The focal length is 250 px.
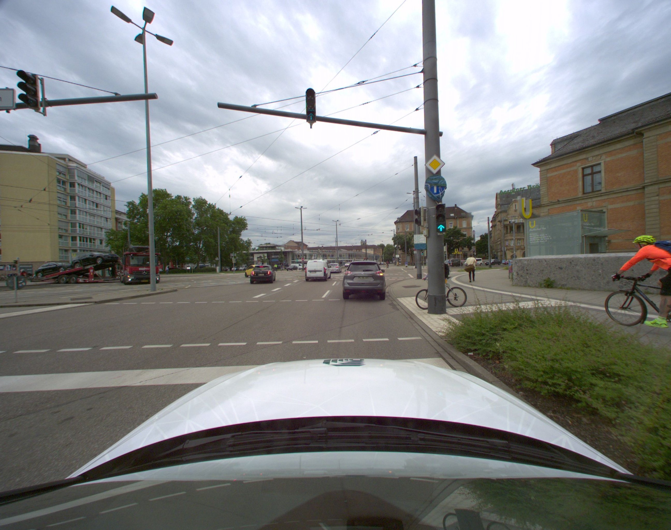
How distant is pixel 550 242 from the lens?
1774cm

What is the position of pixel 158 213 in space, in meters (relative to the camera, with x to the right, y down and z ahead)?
(-38.17, -10.45, 52.80)

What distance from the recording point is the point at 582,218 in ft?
52.8

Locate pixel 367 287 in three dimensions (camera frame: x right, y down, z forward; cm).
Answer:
(106, 93, 992)

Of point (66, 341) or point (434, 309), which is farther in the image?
point (434, 309)

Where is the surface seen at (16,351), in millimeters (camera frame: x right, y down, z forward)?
(-5904, 1572, 4575)

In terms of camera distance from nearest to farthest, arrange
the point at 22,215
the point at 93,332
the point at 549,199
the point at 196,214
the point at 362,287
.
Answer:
1. the point at 93,332
2. the point at 362,287
3. the point at 549,199
4. the point at 22,215
5. the point at 196,214

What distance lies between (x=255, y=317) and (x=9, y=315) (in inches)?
309

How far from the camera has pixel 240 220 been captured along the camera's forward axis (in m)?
78.5

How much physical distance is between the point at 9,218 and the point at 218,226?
3470 cm

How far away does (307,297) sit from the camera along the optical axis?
11485 millimetres

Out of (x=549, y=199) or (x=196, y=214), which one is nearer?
(x=549, y=199)

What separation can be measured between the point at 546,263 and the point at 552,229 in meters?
8.84

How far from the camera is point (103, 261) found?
2846 centimetres

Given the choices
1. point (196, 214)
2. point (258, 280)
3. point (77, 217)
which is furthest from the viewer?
point (196, 214)

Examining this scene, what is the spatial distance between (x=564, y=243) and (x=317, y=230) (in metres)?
23.0

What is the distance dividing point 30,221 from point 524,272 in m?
73.6

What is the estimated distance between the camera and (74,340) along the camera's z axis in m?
5.24

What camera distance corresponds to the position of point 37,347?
4726mm

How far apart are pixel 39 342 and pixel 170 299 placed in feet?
21.9

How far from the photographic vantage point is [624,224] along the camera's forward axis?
813 inches

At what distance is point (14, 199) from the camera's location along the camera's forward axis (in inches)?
1769

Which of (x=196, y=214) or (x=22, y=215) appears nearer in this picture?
(x=22, y=215)
